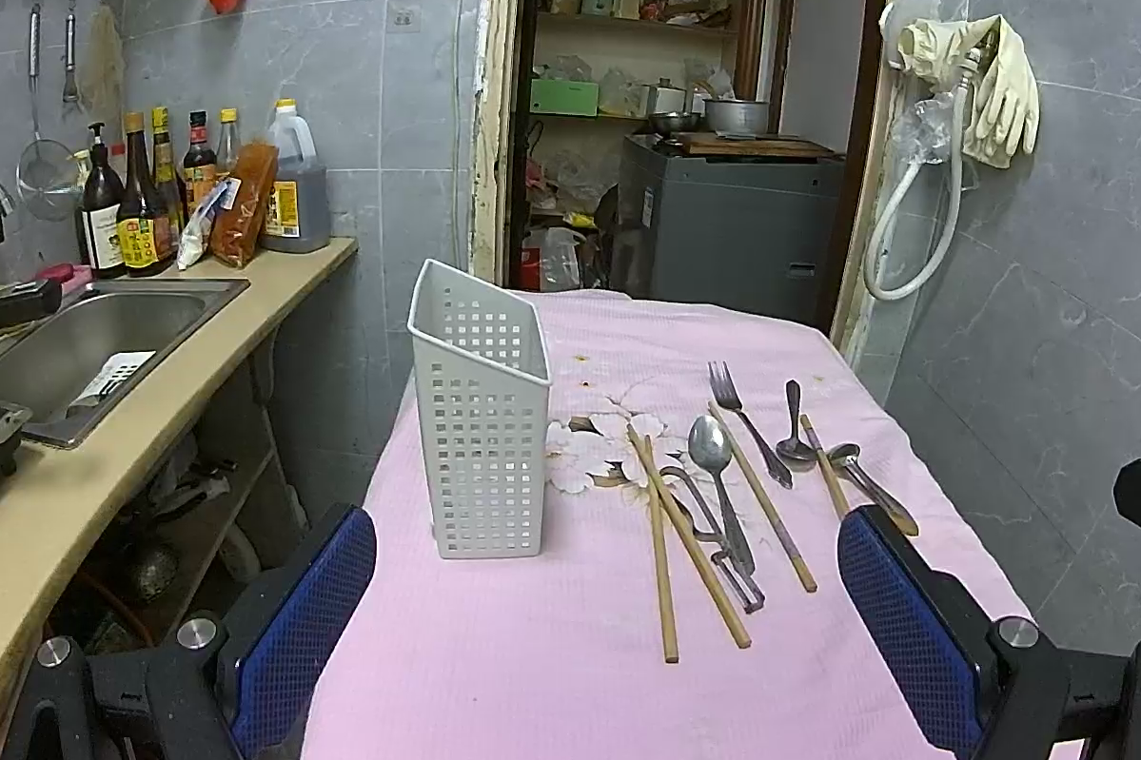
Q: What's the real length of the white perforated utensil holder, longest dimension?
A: 19.1 centimeters
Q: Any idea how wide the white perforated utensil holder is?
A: 7.1 centimeters
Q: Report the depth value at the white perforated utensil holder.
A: 31.9 centimeters
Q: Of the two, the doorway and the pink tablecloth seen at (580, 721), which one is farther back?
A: the doorway
